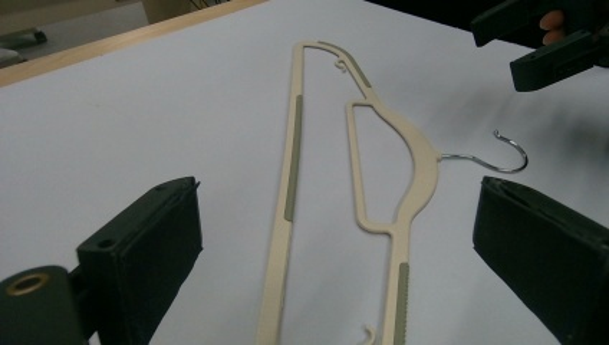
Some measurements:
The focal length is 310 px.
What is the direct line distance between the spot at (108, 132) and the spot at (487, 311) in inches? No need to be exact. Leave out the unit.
12
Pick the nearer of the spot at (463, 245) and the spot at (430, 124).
spot at (463, 245)
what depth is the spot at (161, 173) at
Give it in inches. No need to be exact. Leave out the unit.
9
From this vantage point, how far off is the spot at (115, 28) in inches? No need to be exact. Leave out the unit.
72
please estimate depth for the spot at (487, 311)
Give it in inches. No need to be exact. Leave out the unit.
7
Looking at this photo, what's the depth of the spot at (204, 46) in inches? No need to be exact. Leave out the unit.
15
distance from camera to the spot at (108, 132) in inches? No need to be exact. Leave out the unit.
11
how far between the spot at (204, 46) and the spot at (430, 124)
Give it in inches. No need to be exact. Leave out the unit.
11
